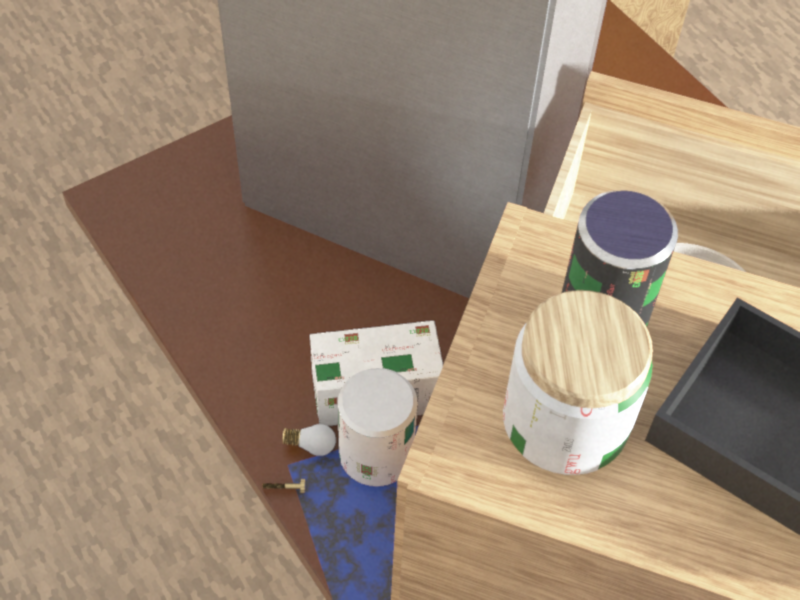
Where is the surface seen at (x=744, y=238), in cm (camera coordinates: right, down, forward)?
(32.6, -5.8, 115.8)

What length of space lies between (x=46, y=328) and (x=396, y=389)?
1.432 m

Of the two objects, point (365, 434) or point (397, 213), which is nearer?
point (365, 434)

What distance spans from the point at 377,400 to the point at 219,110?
1.725 metres

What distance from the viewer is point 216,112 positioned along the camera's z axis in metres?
2.733

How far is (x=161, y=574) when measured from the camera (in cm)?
212.0

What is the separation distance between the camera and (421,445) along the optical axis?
0.849m

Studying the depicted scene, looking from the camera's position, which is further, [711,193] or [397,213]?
[397,213]

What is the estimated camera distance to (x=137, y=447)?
2.257 m

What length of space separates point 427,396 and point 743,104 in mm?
1821

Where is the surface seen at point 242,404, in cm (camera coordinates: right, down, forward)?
(-16.2, 10.7, 125.6)

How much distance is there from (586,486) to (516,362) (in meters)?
0.111

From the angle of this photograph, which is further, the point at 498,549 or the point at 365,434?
the point at 365,434

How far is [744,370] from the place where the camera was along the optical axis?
0.888 m

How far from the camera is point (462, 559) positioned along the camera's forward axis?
35.16 inches

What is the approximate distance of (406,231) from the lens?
1297 millimetres

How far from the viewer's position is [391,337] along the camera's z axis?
1.220m
